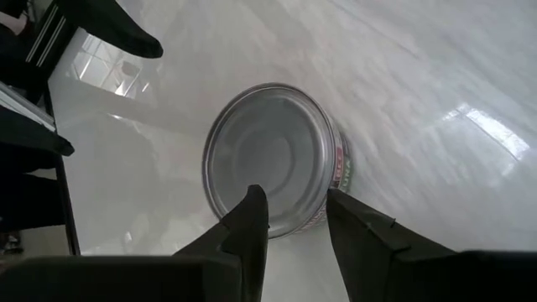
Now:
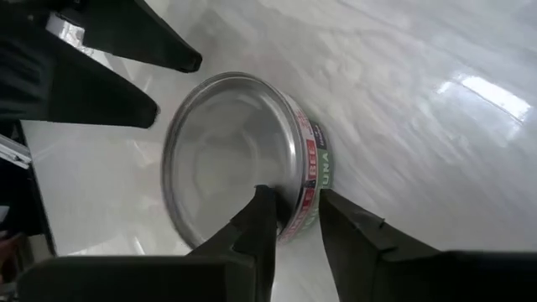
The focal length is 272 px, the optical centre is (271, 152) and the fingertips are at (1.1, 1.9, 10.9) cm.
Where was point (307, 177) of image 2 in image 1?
[334, 178]
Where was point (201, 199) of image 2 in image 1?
[235, 186]
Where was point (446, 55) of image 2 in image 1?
[457, 92]
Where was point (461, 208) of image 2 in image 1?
[454, 221]
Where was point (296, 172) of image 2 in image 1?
[326, 173]
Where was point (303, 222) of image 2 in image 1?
[323, 215]
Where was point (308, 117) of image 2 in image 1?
[338, 129]
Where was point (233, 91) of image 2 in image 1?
[280, 99]
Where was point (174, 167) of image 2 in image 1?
[214, 155]
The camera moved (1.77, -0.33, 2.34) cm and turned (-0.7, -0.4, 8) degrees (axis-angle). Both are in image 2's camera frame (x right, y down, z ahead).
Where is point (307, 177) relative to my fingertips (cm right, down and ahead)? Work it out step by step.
Match in image 1: (334, 178)
Lens distortion: small
With the camera's turn undone = (334, 178) rotated by (0.7, 0.4, -8) degrees = (339, 166)
Parallax in x = 339 - 307 = 32 px
Pixels from centre = 339 - 271 = 68 px
Depth = (focal length · move right - pixels from centre · move ahead) / parallax = (272 · 1.77 - 68 · 2.34) / 32 = (481.44 - 159.12) / 32 = 322.32 / 32 = 10.1 cm
Right of the camera = (x - centre x) · depth / focal length = (307 - 271) · 10.1 / 272 = 1.3 cm
Down from the camera = (y - centre y) · depth / focal length = (177 - 152) · 10.1 / 272 = 0.9 cm
From the fingertips = (right, down, depth) - fingertips = (1.3, 0.9, 10.1) - (1.1, 1.9, 10.9) = (0.2, -1.0, -0.8) cm
Would closing now pinch that exact spot? maybe
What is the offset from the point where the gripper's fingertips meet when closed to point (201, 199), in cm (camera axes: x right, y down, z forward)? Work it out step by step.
Match in image 1: (235, 186)
Lens distortion: small
With the camera's turn undone = (235, 186) rotated by (0.7, 0.4, -8) degrees = (242, 187)
Parallax in x = 242 - 201 = 41 px
Pixels from centre = 242 - 271 = -29 px
Depth = (focal length · move right - pixels from centre · move ahead) / parallax = (272 · 1.77 - (-29) · 2.34) / 41 = (481.44 - (-67.86)) / 41 = 549.3 / 41 = 13.4 cm
Right of the camera = (x - centre x) · depth / focal length = (201 - 271) · 13.4 / 272 = -3.4 cm
Down from the camera = (y - centre y) · depth / focal length = (199 - 152) · 13.4 / 272 = 2.3 cm
From the fingertips = (right, down, depth) - fingertips = (-3.4, 2.3, 13.4) - (1.1, 1.9, 10.9) = (-4.5, 0.4, 2.5) cm
Would closing now pinch that exact spot? no
